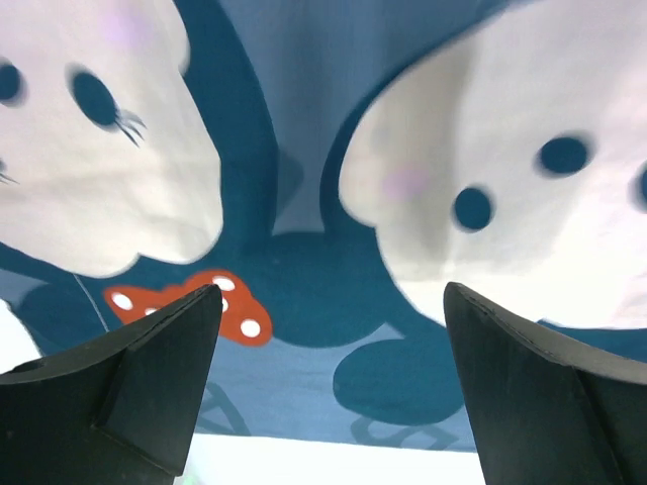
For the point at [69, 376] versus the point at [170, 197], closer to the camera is the point at [69, 376].
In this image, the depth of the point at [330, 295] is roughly 17.2 centimetres.
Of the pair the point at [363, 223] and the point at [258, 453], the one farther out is the point at [258, 453].
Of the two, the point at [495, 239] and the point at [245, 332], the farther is the point at [245, 332].
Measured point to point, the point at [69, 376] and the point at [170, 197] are 9.5 centimetres apart.
